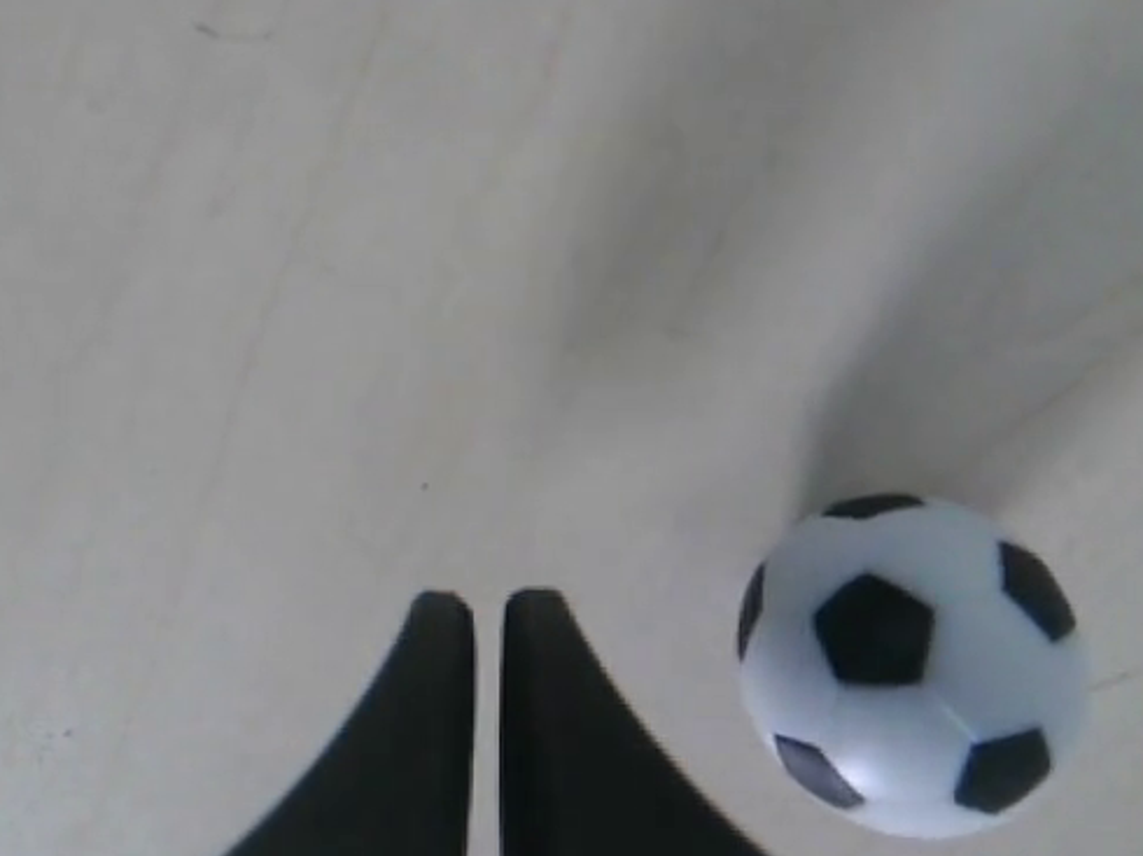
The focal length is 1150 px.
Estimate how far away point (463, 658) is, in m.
0.101
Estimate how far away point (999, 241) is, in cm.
12.7
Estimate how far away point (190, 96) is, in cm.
11.2
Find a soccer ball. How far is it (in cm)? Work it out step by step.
Position in the image: (908, 661)
Endpoints: (796, 780), (1025, 550)
Size in the image = √((1025 - 796)² + (780 - 550)²) = 325 px
Actual size ≈ 3.3 cm
Distance = focal length · actual size / size in the image = 1150 · 3.3 / 325 = 11.7 cm
